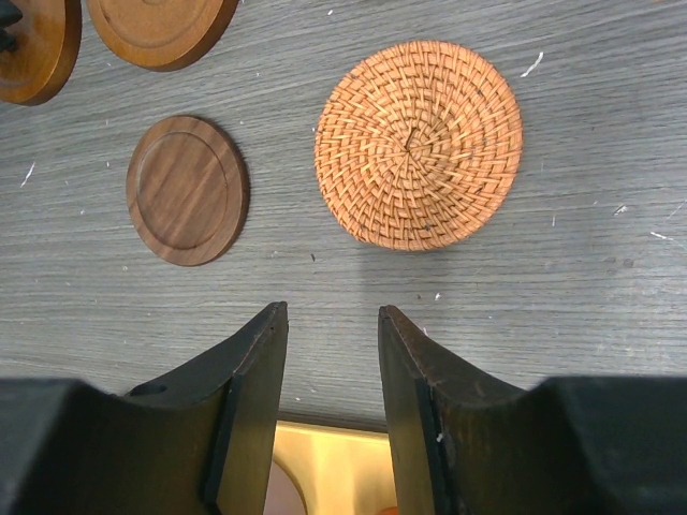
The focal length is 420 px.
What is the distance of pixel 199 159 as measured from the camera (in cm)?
24.5

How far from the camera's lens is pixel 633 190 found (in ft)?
0.569

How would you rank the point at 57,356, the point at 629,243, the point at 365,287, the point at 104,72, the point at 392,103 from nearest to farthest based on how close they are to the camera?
1. the point at 629,243
2. the point at 392,103
3. the point at 365,287
4. the point at 104,72
5. the point at 57,356

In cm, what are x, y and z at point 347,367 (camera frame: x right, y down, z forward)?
(0.5, 5.8, 23.2)

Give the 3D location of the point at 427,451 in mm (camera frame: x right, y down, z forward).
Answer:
(14, 30, 66)

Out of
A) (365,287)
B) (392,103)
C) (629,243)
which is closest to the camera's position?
(629,243)

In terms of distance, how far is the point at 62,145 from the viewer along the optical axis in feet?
0.964

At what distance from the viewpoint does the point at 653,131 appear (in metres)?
0.168

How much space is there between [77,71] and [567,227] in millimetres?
313

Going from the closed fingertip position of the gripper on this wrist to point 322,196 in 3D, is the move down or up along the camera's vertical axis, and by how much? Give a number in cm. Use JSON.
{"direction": "up", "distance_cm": 5.3}

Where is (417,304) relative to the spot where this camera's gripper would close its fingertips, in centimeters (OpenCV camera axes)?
(4.2, 0.3, 6.4)

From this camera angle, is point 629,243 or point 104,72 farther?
point 104,72

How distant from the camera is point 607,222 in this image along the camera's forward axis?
0.585ft

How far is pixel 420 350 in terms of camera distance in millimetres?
98

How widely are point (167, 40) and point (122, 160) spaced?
0.083m

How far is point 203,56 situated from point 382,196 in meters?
0.137

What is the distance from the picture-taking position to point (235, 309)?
0.256 m

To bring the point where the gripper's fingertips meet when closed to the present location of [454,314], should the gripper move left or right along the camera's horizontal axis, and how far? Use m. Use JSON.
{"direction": "right", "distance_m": 0.060}

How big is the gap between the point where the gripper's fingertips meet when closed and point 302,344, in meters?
0.098

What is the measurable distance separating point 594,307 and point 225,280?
194 millimetres

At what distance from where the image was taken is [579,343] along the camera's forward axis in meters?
0.188

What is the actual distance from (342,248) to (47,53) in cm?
23.8

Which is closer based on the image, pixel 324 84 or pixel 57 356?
pixel 324 84

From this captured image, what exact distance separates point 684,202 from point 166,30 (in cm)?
27.0

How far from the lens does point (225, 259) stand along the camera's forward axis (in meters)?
0.253

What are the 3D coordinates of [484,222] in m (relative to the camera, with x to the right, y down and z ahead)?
(0.066, -0.018, 0.190)

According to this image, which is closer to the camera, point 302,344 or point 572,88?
point 572,88
